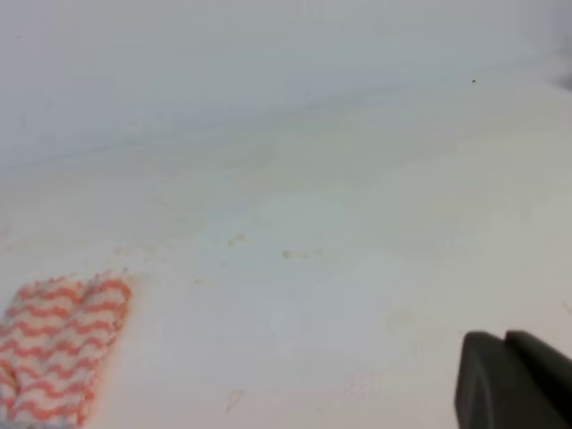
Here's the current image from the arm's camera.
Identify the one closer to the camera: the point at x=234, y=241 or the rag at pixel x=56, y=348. rag at pixel x=56, y=348
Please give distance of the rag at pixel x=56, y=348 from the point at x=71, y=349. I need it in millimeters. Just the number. 11
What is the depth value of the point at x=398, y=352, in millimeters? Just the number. 307
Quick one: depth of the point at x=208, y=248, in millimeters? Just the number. 403
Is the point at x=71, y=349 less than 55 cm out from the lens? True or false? True
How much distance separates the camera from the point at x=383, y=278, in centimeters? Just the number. 35.7
